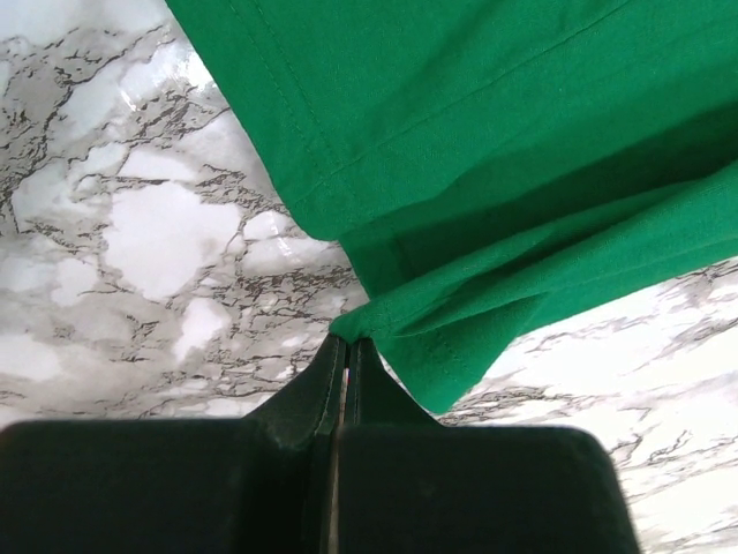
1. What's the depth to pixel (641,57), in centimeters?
About 13.4 centimeters from the camera.
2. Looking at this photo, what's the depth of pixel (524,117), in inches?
I'd say 5.6 inches.
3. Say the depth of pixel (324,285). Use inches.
7.0 inches, roughly.
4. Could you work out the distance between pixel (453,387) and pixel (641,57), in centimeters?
Looks like 12.9 centimeters.
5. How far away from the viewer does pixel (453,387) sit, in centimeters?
It's roughly 18.1 centimeters from the lens.
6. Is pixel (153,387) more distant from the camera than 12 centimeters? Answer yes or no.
yes
